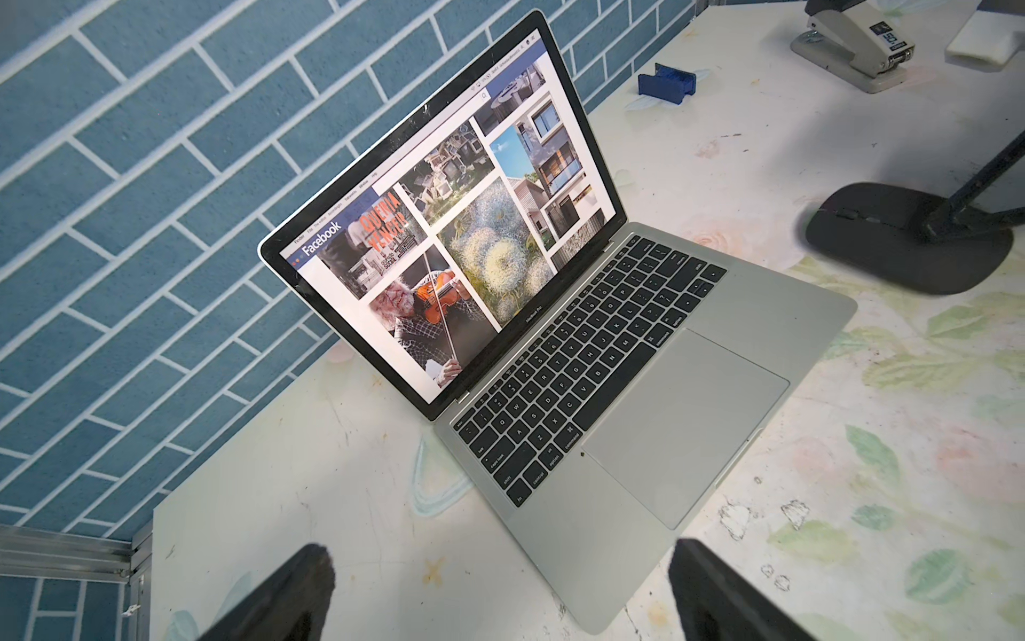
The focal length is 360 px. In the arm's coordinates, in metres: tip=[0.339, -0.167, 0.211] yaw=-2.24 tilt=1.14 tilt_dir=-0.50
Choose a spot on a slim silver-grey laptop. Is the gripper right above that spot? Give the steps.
Slim silver-grey laptop: pixel (599, 354)
Spot straight below the gripper: (603, 596)
Gap right in the picture ≈ 0.026 m
Gap up in the picture ≈ 0.176 m
Picture right, in the arm's axes = (cos(yaw), sin(yaw)) = (cos(-2.24), sin(-2.24)) = (-0.620, -0.784)
Picture up, in the arm's axes = (-sin(yaw), cos(yaw)) = (0.784, -0.620)
Move = gap right × picture right + gap up × picture up = 0.026 × (-0.620, -0.784) + 0.176 × (0.784, -0.620) = (0.122, -0.130) m
Goal = tip + move = (0.339, -0.167) + (0.122, -0.130) = (0.461, -0.297) m
Length of the move = √(0.122² + (-0.130)²) = 0.178 m
Lined up (within 0.02 m)? 0.178 ≥ 0.02, so no
